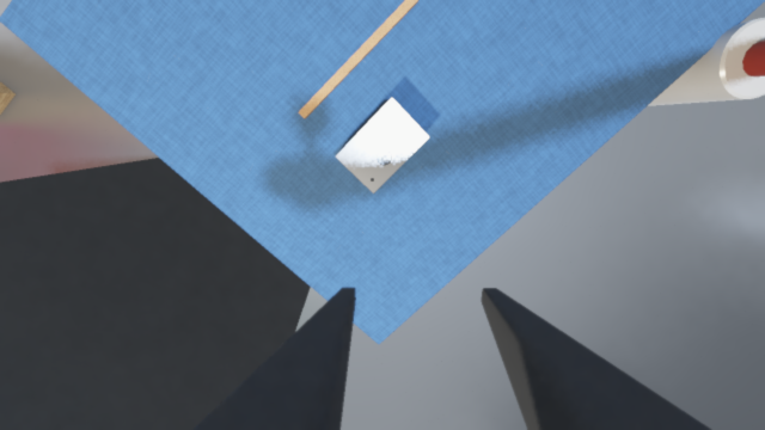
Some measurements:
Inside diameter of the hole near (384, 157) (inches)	0.7 inches
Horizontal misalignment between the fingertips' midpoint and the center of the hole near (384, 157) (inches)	0.6 inches
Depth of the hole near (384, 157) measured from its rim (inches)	0.3 inches
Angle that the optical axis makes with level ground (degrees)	75 degrees
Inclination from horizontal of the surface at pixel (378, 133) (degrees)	0 degrees
